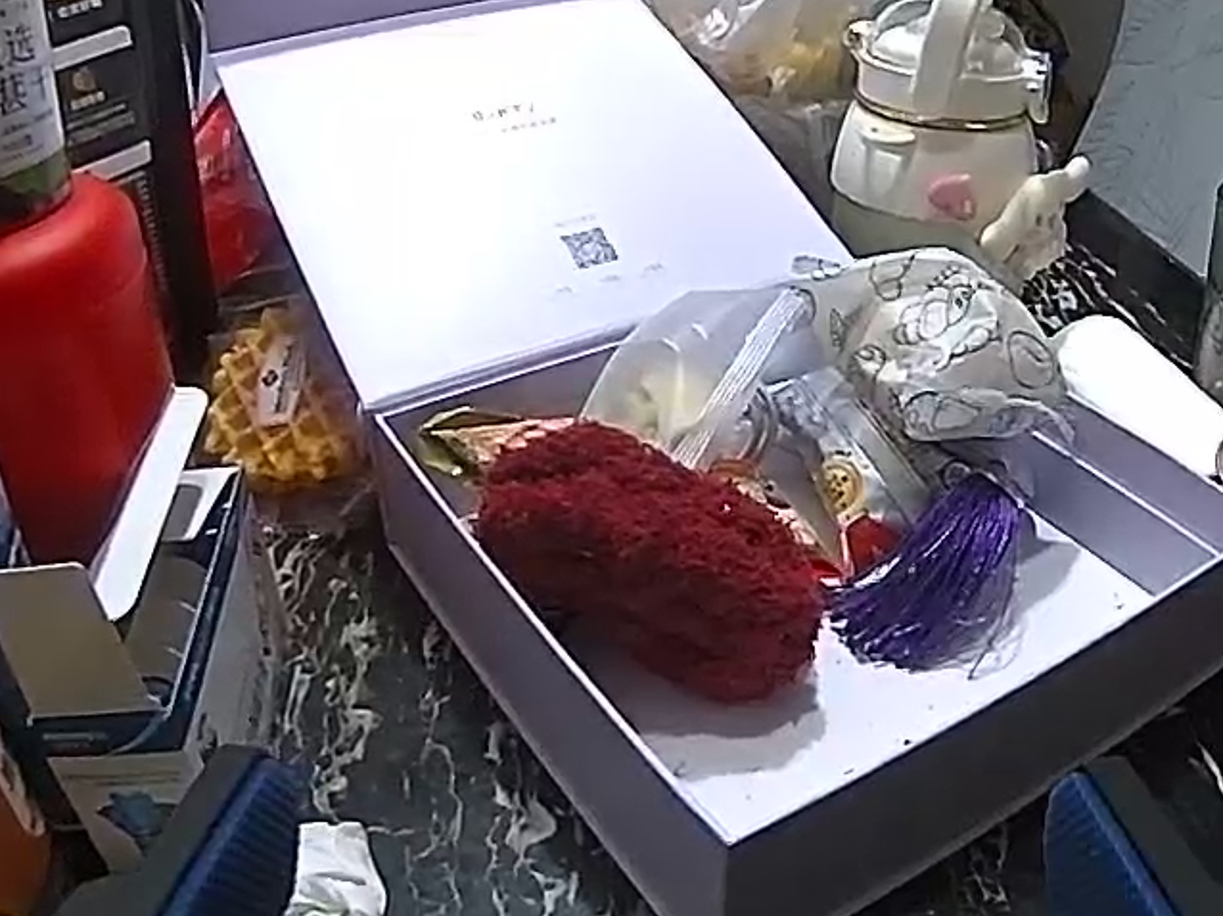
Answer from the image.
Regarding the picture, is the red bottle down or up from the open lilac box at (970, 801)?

up

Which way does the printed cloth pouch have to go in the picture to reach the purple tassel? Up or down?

down

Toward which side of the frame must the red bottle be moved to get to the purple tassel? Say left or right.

right

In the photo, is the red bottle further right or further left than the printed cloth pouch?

left

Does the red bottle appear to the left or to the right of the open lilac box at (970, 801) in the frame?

left

